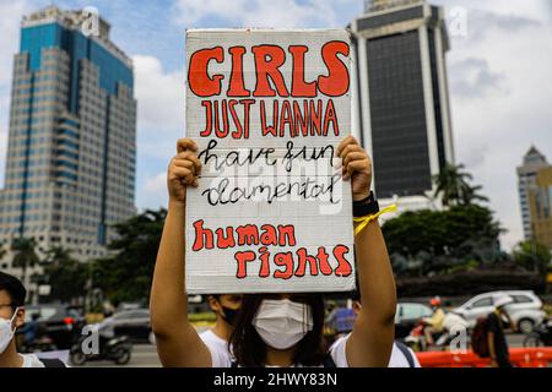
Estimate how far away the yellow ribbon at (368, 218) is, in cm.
170.9
